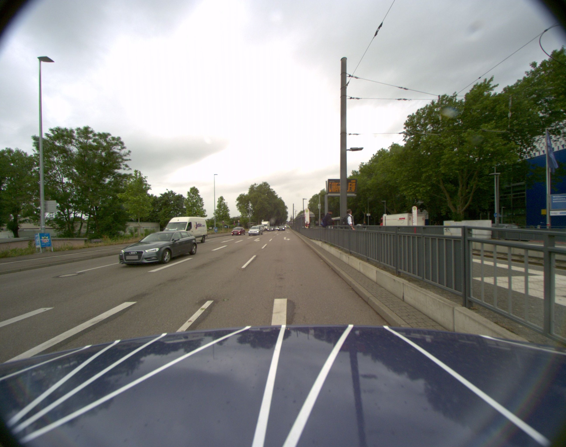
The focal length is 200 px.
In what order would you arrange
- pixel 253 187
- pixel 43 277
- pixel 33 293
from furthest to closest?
1. pixel 253 187
2. pixel 43 277
3. pixel 33 293

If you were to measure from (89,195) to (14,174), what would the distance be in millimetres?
7009

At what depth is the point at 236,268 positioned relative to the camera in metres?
7.67

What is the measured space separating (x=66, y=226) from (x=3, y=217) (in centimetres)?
607

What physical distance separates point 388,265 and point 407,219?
32660mm

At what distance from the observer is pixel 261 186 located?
249 ft

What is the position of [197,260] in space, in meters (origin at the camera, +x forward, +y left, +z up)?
(10.02, 4.38, -1.74)

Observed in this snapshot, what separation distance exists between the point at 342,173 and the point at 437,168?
3229cm

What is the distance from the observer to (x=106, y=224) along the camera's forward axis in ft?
96.6

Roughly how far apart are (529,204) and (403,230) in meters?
40.7

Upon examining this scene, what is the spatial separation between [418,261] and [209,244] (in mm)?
18621

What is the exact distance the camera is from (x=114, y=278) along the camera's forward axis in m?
6.89

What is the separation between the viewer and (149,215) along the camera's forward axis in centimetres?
2323

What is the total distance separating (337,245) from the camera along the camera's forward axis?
8093mm

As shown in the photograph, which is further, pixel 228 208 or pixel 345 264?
pixel 228 208

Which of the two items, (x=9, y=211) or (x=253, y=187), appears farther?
(x=253, y=187)

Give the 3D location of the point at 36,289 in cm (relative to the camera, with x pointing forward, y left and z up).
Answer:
(586, 731, -188)

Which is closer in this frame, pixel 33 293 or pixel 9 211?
pixel 33 293

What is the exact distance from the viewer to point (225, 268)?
25.7 feet

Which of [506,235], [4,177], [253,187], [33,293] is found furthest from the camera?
[253,187]

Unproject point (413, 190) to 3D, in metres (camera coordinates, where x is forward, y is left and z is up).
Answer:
(31.07, -20.25, 5.46)

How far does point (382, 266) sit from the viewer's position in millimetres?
4237

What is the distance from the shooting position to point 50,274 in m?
7.95
